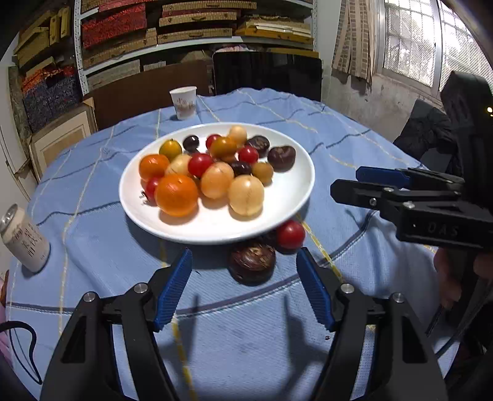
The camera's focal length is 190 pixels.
[request] Suppose the red tomato located at <290, 233> gets carried past the white paper cup to its far side. Would it go right or left across the image?
[reply] left
[request] Which would a tape measure from the camera show a smaller reading for, the red tomato located at <290, 233> or the white paper cup?
[reply] the red tomato
[request] If a spotlight sweeping sideways lit the dark fruit located at <281, 158> first and then the white paper cup, which way was it moving, left or right?
[reply] left
[request] Under the rule 'ignore the white paper cup unless it is the nearer of it and the dark fruit located at <281, 158> to the lens', is the white paper cup ignored?
[reply] yes
